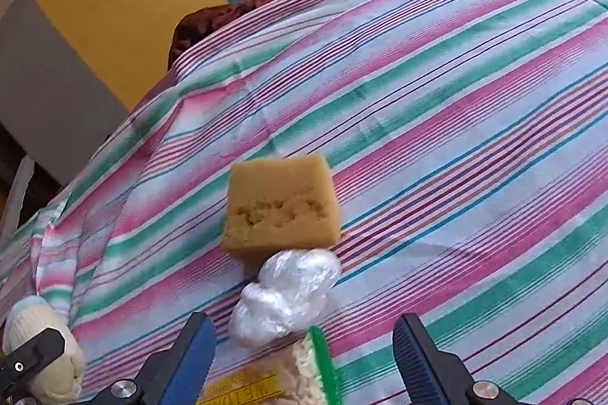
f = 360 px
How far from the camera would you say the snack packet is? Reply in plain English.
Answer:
By my estimate, the snack packet is 159 mm from the camera.
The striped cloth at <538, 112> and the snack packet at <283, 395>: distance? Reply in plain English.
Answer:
A straight line from the striped cloth at <538, 112> to the snack packet at <283, 395> would be 224 mm long.
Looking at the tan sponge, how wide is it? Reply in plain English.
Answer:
To fit around the tan sponge, the fingers should spread 68 mm.
